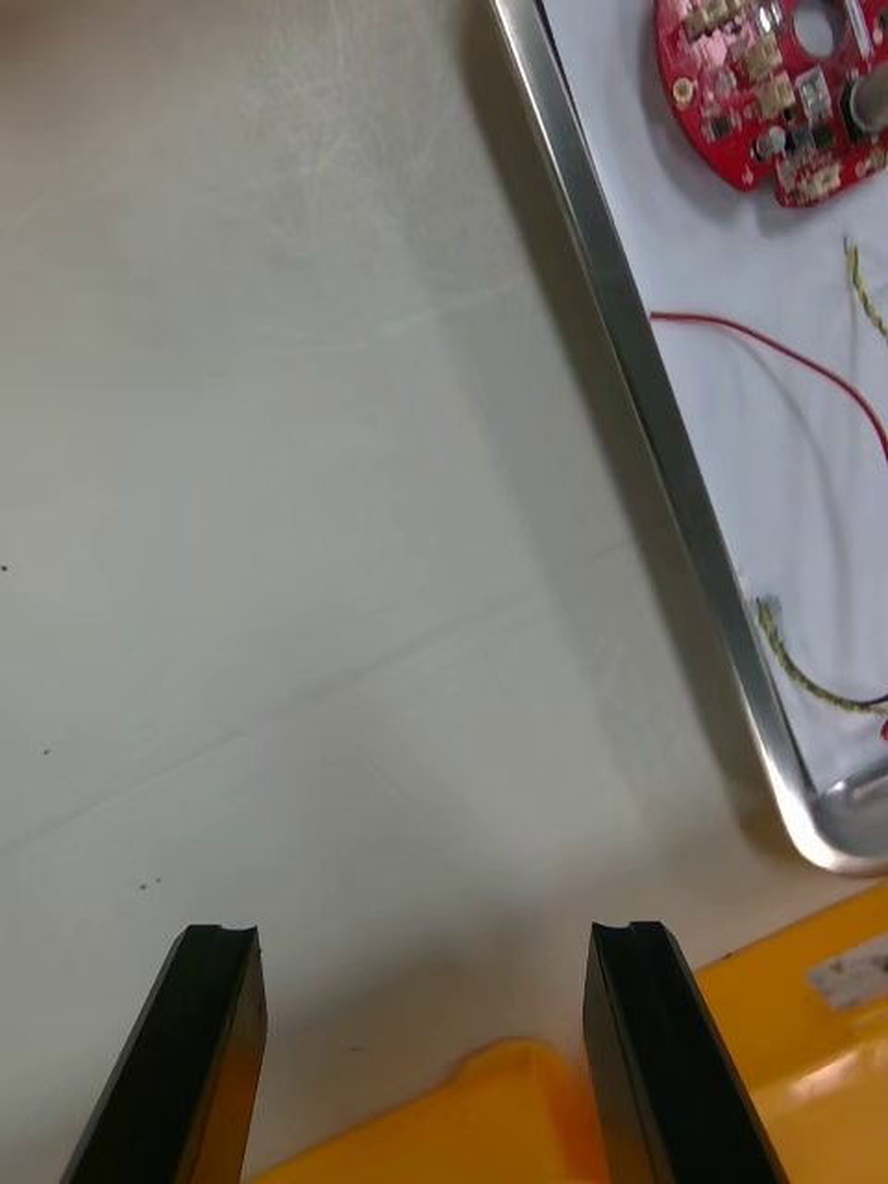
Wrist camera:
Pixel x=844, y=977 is 35 mm above the table.
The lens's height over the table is 242 mm.
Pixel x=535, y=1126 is 34 mm above the table.
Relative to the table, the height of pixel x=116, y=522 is 0 mm.
